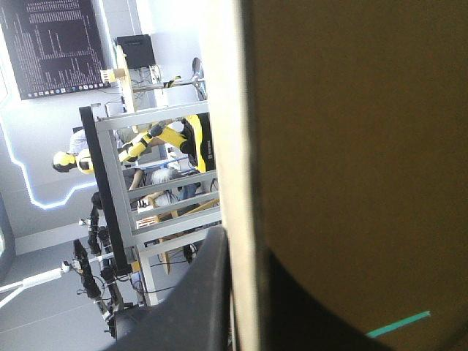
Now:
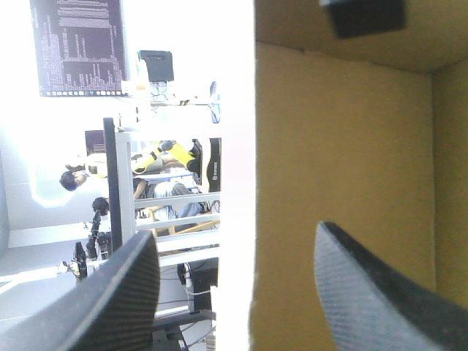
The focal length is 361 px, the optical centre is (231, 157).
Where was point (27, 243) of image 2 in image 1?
[34, 248]
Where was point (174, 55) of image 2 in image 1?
[152, 38]
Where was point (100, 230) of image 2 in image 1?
[100, 225]
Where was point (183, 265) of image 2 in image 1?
[188, 246]
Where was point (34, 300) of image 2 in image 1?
[49, 302]
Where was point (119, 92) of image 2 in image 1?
[102, 84]
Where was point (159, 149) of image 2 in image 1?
[149, 135]
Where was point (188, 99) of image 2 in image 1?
[171, 79]
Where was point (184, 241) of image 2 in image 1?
[187, 223]
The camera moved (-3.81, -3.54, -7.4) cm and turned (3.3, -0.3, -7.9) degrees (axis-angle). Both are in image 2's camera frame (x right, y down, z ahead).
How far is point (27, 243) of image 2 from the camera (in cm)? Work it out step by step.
In image 1: (34, 248)
Lens distortion: small
Without the rotation = (34, 248) rotated by (-3.3, 0.3, 7.9) degrees = (21, 242)
Shift in x = 21 − 27 = -6 px, too small to triangulate
Depth by eye ≈ 556.2 cm
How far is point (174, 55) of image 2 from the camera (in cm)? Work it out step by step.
In image 1: (152, 38)
Lens distortion: small
Without the rotation = (152, 38) rotated by (-3.3, 0.3, 7.9) degrees = (171, 51)
Shift in y = 51 − 55 = -4 px, too small to triangulate
Depth by eye ≈ 564.5 cm
